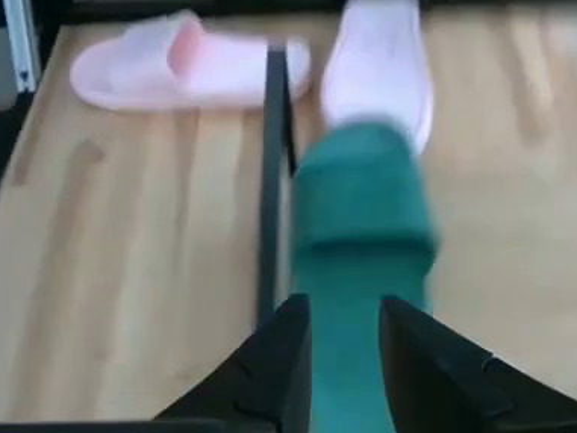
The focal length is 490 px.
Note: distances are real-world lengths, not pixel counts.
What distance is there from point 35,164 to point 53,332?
184 millimetres

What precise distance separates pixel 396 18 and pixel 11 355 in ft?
1.56

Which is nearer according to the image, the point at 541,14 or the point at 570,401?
the point at 570,401

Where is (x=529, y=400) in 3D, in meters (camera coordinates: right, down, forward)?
(0.032, 0.024, 0.062)

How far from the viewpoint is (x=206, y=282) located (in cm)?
42.2

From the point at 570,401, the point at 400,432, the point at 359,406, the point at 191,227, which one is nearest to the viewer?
the point at 570,401

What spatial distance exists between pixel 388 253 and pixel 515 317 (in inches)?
4.06

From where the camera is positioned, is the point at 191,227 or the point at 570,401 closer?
the point at 570,401

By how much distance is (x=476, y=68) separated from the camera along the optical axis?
0.53 meters

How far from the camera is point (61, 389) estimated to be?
384mm

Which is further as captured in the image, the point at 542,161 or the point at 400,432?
the point at 542,161

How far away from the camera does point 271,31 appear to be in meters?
0.58

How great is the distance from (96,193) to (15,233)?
79 millimetres

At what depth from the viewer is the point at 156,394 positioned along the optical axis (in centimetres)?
37.7

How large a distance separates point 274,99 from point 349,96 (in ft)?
0.60

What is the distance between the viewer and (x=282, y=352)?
0.250ft

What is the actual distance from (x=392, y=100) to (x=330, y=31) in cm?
18.3

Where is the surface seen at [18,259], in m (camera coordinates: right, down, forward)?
(-0.240, 0.039, 0.446)

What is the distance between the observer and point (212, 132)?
508 mm

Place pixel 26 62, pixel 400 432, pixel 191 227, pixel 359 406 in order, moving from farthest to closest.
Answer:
pixel 26 62, pixel 191 227, pixel 359 406, pixel 400 432

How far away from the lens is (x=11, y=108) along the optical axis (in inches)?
21.43

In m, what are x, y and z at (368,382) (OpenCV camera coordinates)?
(0.049, 0.100, 0.294)

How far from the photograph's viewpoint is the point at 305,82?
20.36 inches
